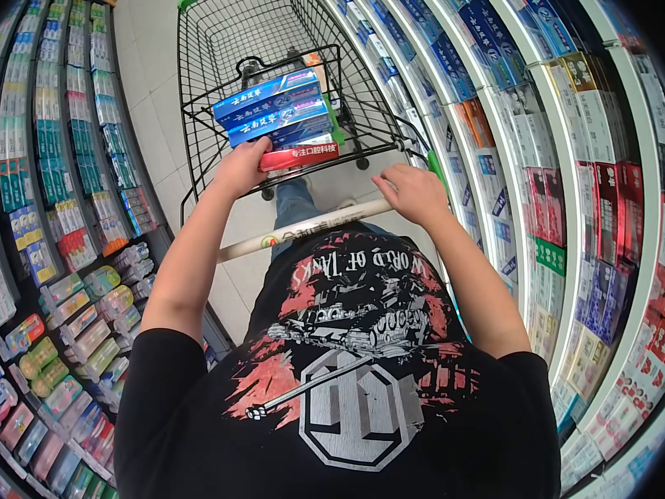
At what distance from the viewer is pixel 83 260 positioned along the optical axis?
2.194ft

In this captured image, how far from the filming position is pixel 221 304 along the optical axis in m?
1.459

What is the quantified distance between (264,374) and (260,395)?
2.1 centimetres

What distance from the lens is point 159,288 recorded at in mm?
288

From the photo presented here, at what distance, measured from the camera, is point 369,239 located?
0.385m

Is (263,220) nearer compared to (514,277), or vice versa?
(514,277)

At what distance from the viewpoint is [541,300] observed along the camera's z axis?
0.574 meters

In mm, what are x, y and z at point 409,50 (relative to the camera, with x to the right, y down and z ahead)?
(304, -746, 716)

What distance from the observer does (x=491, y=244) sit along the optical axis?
81.6 centimetres

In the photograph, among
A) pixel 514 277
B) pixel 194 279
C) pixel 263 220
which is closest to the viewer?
pixel 194 279

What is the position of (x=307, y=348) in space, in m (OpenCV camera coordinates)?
(-0.022, 0.092, 0.225)

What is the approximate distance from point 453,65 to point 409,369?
0.807 meters

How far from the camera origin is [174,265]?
308 mm

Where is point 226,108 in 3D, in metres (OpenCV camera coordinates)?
(-0.208, -0.289, 0.429)

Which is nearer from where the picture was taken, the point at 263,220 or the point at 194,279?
the point at 194,279

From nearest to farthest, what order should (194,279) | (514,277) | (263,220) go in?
(194,279) < (514,277) < (263,220)

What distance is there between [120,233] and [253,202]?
2.401ft

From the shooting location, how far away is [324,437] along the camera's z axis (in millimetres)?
152

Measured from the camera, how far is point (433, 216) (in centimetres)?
38.9

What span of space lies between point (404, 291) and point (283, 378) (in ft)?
0.578

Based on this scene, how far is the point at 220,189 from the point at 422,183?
32.8 cm

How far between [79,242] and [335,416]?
116.1 cm
